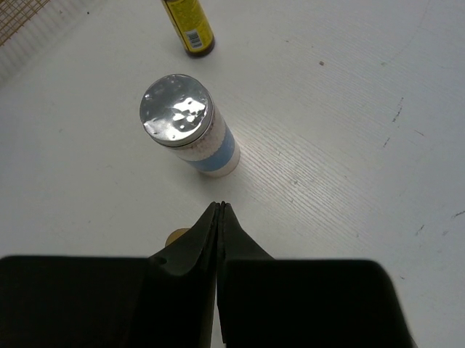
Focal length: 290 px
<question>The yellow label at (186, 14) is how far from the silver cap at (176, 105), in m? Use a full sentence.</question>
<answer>The silver cap at (176, 105) and the yellow label at (186, 14) sit about 0.163 m from each other.</answer>
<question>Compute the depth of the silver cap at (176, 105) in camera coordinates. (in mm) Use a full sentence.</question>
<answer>Along the camera's viewing axis, the silver cap at (176, 105) is 220 mm out.</answer>
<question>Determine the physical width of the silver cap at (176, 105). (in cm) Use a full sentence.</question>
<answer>Side to side, the width of the silver cap at (176, 105) is about 5.6 cm.</answer>
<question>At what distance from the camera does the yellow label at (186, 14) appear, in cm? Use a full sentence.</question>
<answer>From the viewpoint of this photo, the yellow label at (186, 14) is 31.9 cm away.</answer>
